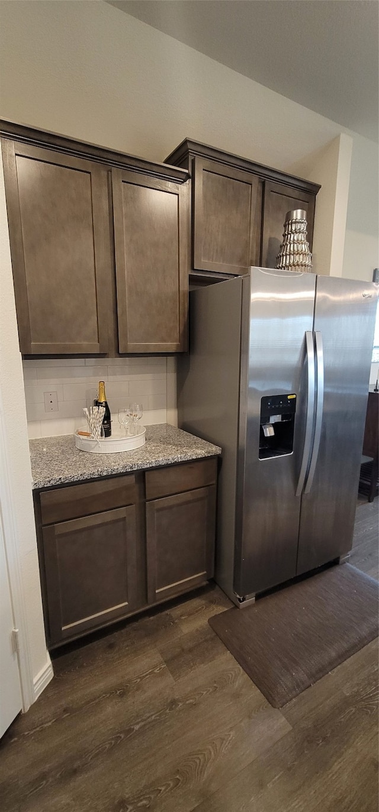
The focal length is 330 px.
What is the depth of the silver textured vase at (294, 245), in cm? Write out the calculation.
Endpoints: (300, 209), (293, 271)
Actual span ≈ 35.7 cm
Apparent span = √((300 - 293)² + (271 - 209)²) = 62 px
Distance = focal length × actual span / apparent span = 330 × 35.7 / 62 = 190.0 cm
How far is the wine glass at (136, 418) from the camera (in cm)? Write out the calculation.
Endpoints: (135, 403), (137, 433)
Actual span ≈ 18.1 cm
Apparent span = √((137 - 135)² + (433 - 403)²) = 30 px
Distance = focal length × actual span / apparent span = 330 × 18.1 / 30 = 199.1 cm
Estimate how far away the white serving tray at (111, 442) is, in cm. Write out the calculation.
Endpoints: (74, 441), (145, 435)
Actual span ≈ 36.0 cm
Apparent span = √((145 - 74)² + (441 - 435)²) = 71 px
Distance = focal length × actual span / apparent span = 330 × 36.0 / 71 = 167.3 cm
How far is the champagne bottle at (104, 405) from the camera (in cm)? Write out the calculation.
Endpoints: (99, 381), (110, 436)
Actual span ≈ 30.4 cm
Apparent span = √((110 - 99)² + (436 - 381)²) = 56 px
Distance = focal length × actual span / apparent span = 330 × 30.4 / 56 = 179.1 cm
